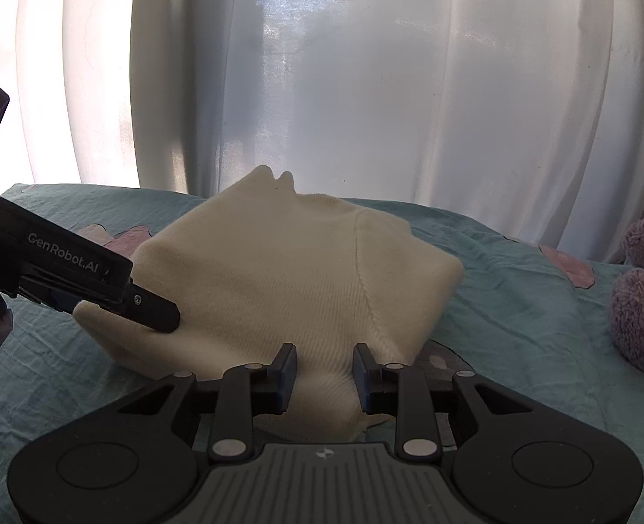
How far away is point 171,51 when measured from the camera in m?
0.380

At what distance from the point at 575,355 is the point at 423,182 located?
1.161 feet

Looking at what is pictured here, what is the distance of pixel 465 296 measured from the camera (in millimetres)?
269

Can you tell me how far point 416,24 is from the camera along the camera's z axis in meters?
0.343

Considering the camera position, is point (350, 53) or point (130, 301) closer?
point (130, 301)

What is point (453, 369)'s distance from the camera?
0.663 ft

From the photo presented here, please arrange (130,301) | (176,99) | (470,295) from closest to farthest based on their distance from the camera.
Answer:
(130,301) < (470,295) < (176,99)

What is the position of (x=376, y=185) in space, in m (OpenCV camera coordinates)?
(0.085, -0.121, 0.493)

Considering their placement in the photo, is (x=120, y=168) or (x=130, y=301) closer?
(x=130, y=301)

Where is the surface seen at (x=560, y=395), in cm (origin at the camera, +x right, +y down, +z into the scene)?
(15.7, 8.5, 15.7)

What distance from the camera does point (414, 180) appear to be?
1.565 feet

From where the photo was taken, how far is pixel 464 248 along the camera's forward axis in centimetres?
34.0

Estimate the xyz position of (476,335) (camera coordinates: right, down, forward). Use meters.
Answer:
(0.120, 0.056, 0.228)

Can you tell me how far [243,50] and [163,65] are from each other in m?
0.130

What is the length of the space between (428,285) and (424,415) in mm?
121

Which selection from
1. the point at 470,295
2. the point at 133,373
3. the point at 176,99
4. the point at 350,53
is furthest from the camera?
the point at 176,99

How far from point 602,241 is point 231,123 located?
2.271 ft

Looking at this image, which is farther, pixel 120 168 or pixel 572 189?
pixel 120 168

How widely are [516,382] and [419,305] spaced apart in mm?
103

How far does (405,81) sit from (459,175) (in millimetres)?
164

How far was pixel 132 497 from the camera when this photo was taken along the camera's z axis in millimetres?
37

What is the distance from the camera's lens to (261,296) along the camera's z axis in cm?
16.9

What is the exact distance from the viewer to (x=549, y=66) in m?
0.315
